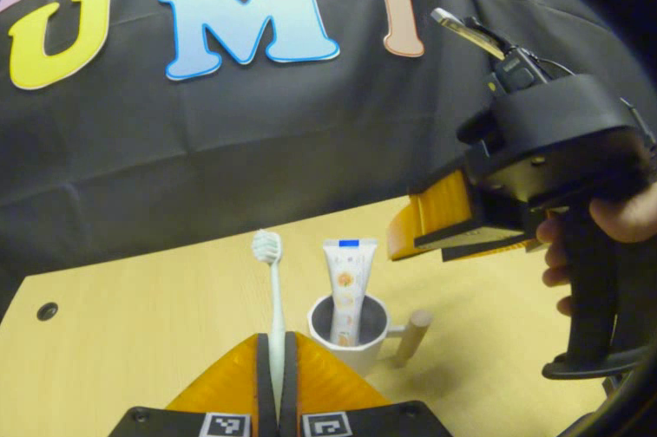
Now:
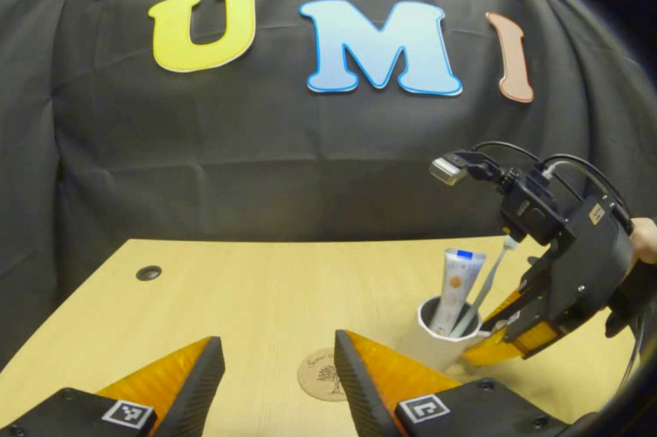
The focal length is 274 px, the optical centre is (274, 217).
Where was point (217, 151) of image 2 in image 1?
[83, 164]
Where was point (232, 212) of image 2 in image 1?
[114, 226]
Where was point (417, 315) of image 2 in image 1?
[309, 324]
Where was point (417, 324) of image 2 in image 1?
[312, 335]
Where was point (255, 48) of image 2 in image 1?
[110, 47]
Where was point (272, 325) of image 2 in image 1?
[172, 348]
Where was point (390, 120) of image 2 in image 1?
[261, 97]
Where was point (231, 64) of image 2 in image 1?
[85, 69]
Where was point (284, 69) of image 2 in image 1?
[143, 64]
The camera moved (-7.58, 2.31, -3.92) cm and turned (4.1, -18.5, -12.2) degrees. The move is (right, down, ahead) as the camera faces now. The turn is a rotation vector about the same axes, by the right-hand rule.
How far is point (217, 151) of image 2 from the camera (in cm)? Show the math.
Same point in image 1: (83, 164)
Lens distortion: too large to triangulate
Depth ≈ 67.6 cm
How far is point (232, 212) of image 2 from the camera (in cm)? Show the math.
Same point in image 1: (114, 226)
Lens distortion: too large to triangulate
Depth ≈ 73.1 cm
